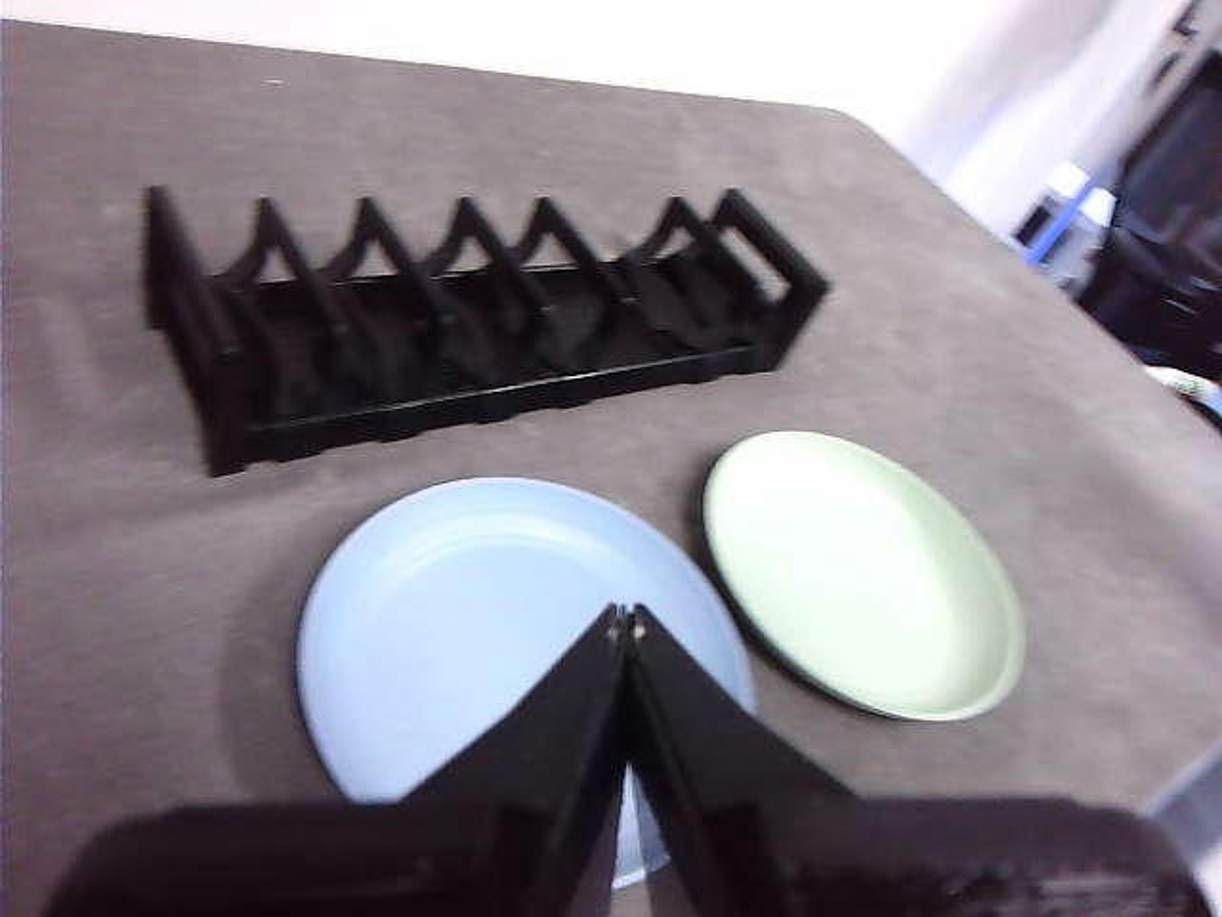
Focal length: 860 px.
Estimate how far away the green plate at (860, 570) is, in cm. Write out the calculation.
Physical size: about 20.3 cm
Edges: (730, 447), (991, 708)
Apparent size = sqrt((991 - 730)^2 + (708 - 447)^2) = 369 px
Distance from the camera = focal length * physical size / apparent size = 860 * 20.3 / 369 = 47.3 cm
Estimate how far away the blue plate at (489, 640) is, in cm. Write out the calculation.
Physical size: about 19.4 cm
Edges: (298, 673), (699, 570)
Apparent size = sqrt((699 - 298)^2 + (673 - 570)^2) = 414 px
Distance from the camera = focal length * physical size / apparent size = 860 * 19.4 / 414 = 40.3 cm
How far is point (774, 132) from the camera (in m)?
0.980
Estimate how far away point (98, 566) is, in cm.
35.9
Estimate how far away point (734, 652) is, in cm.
41.7
